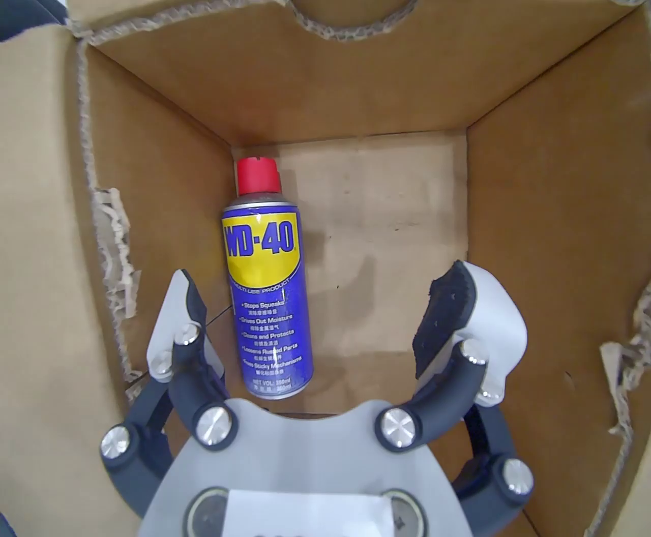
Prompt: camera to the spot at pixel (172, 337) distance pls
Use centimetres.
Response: 8.5cm

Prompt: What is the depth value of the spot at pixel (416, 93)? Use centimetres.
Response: 14.7cm

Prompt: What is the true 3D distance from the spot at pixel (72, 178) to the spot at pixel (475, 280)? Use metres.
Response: 0.157m

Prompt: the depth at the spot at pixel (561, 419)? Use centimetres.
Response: 12.8cm

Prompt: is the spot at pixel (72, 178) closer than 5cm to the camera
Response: No

